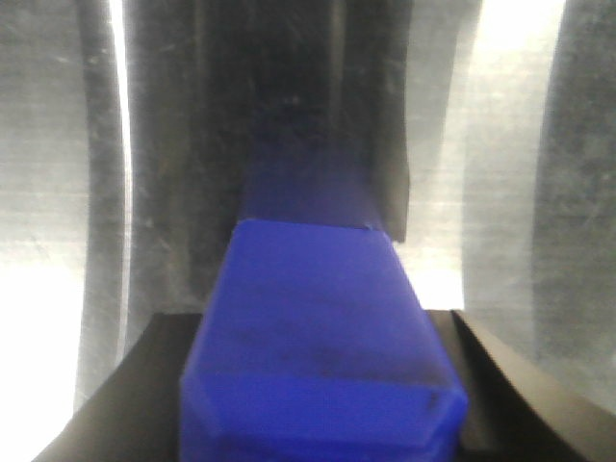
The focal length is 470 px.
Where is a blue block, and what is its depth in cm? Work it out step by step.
Pixel: (318, 363)
Endpoints: (195, 341), (439, 341)
Apparent span = 439 - 195 = 244 px
Physical span ≈ 3.7 cm
Depth = focal length · physical span / apparent span = 470 · 3.7 / 244 = 7.1 cm
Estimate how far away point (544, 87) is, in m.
0.132
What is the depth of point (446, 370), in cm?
6.7
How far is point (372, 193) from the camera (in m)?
0.132
